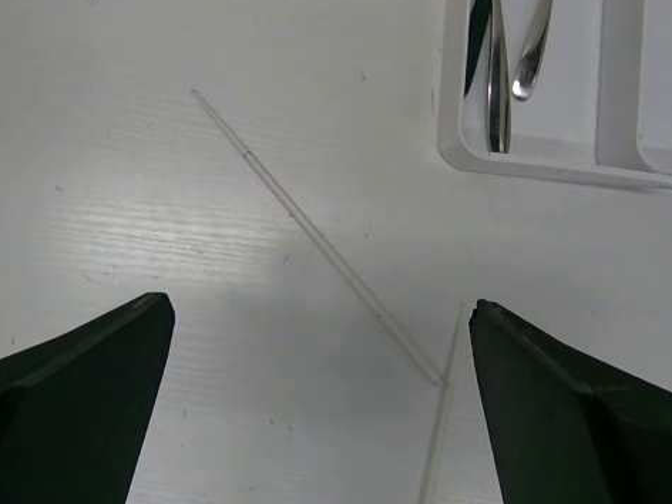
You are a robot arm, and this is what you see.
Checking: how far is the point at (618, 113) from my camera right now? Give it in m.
0.333

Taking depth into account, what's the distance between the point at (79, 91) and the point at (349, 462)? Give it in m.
0.275

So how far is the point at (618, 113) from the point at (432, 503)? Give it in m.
0.264

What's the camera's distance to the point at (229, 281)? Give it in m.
0.336

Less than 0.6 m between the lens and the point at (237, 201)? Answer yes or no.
Yes

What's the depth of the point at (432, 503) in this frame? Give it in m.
0.344

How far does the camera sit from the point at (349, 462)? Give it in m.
0.340

